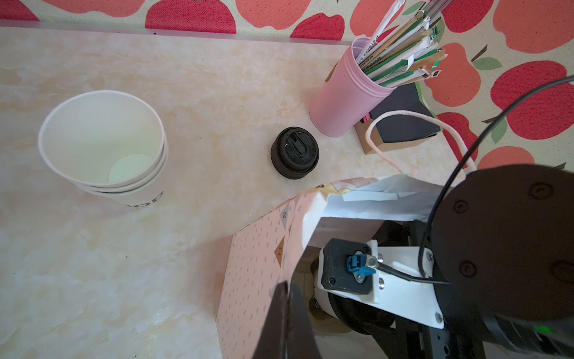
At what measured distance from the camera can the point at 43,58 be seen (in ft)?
1.023

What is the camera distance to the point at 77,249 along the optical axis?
0.868ft

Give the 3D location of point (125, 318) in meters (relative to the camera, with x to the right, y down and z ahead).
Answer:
(-0.198, 0.159, 0.263)

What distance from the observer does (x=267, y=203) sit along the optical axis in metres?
0.375

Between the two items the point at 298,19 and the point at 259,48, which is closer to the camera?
the point at 259,48

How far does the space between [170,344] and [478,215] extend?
34.3cm

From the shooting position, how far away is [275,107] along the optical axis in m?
0.449

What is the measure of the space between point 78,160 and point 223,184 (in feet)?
0.596

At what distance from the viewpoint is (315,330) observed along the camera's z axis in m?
0.305

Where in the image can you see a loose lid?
(294,153)

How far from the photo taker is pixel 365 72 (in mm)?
400

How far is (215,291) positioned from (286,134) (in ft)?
0.848

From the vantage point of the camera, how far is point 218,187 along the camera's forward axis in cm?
35.3

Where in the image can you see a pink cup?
[344, 98]

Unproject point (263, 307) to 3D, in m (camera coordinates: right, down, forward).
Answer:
(-0.017, 0.086, 0.154)

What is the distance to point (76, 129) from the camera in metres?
0.197

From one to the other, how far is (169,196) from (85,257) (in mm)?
113

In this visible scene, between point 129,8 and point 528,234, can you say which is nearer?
point 528,234

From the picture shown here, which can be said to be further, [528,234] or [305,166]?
[305,166]
